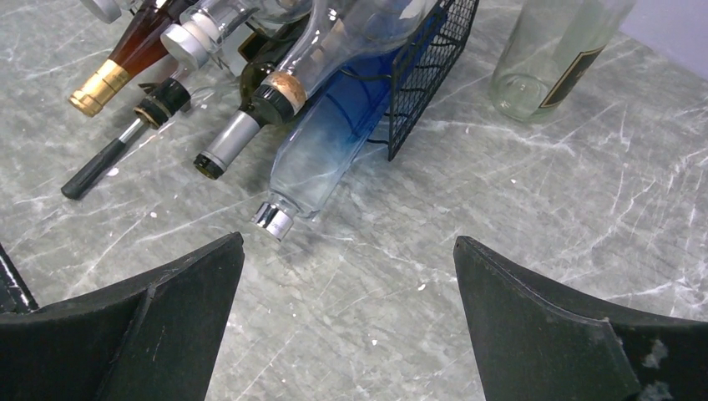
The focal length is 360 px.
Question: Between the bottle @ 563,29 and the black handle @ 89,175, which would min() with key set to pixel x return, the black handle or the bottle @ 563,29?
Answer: The black handle

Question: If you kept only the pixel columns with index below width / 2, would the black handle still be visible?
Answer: Yes

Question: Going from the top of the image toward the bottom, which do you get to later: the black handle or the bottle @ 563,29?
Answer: The black handle

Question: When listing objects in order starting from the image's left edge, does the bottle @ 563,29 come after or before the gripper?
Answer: After

